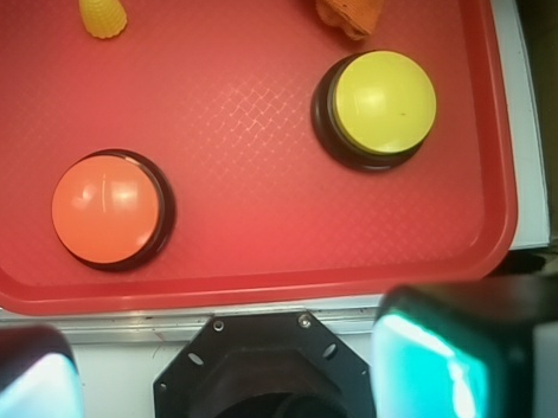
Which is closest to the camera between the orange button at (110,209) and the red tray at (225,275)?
The orange button is in front.
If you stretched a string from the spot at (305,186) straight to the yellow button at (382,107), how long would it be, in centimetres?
~7.6 centimetres
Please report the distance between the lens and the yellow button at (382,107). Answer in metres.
I'd say 0.264 metres.
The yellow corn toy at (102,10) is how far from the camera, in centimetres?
The camera is 26.1 centimetres from the yellow corn toy at (102,10).
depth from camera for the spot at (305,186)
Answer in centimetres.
It's about 29.3 centimetres away.
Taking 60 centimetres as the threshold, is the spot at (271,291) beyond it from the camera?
no
